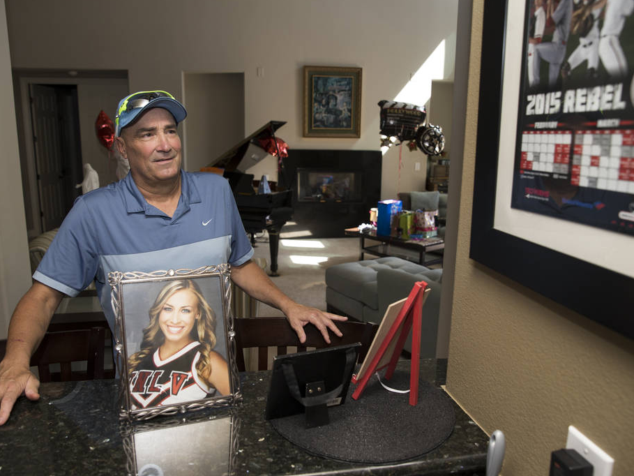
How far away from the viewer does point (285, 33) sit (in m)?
7.91

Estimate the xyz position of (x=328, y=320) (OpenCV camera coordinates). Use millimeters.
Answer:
(31, 232, 1463)

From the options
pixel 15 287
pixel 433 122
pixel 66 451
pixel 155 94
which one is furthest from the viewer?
pixel 433 122

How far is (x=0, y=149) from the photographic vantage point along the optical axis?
9.51 ft

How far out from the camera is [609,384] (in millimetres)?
702

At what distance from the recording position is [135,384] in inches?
40.1

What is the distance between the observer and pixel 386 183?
8.62 m

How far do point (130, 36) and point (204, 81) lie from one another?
4.22 ft

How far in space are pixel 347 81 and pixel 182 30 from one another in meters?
2.57

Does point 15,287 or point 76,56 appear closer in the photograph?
point 15,287

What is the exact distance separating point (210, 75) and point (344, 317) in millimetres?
7759

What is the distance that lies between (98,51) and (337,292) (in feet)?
17.8

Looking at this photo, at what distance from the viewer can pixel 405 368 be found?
131 centimetres

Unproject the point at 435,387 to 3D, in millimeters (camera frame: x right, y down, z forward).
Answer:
(270, 341, 1193)

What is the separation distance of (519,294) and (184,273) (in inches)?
26.1

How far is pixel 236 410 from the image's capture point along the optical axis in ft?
3.61

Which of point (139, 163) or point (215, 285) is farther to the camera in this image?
point (139, 163)

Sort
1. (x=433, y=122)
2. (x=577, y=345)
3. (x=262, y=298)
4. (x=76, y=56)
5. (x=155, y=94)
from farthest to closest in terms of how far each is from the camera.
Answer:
1. (x=433, y=122)
2. (x=76, y=56)
3. (x=262, y=298)
4. (x=155, y=94)
5. (x=577, y=345)

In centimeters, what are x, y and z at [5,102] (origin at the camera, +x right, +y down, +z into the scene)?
(-177, -77, 294)

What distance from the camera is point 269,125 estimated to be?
20.1 feet

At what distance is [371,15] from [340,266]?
500 cm

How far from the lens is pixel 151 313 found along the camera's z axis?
1.04m

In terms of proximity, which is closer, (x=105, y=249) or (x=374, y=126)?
(x=105, y=249)
